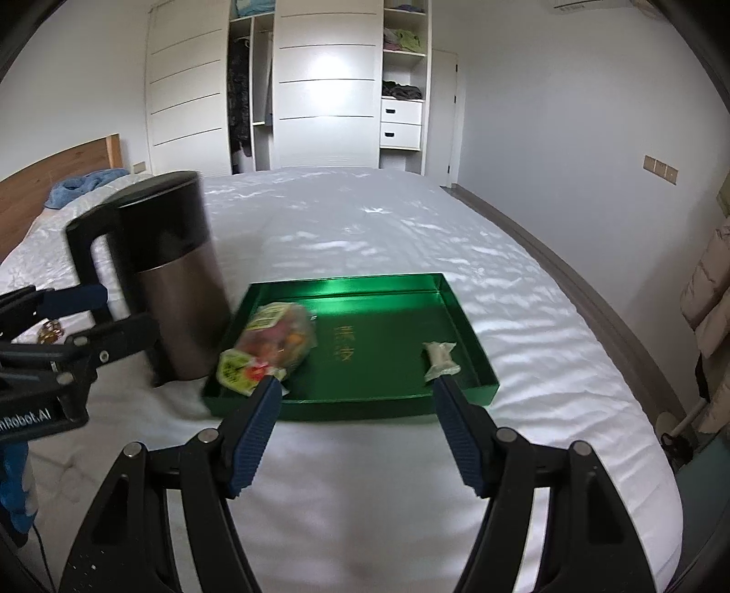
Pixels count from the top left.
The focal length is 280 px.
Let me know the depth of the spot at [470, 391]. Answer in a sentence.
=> That's 0.244 m.
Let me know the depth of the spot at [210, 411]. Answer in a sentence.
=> That's 0.244 m.
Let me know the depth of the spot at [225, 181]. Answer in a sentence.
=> That's 1.140 m.
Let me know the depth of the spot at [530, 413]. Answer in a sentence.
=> That's 0.237 m.
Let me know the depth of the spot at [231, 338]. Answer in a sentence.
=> That's 0.329 m.
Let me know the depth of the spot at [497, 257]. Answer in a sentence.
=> That's 0.533 m.
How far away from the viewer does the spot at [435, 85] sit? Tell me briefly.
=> Looks like 2.543 m.
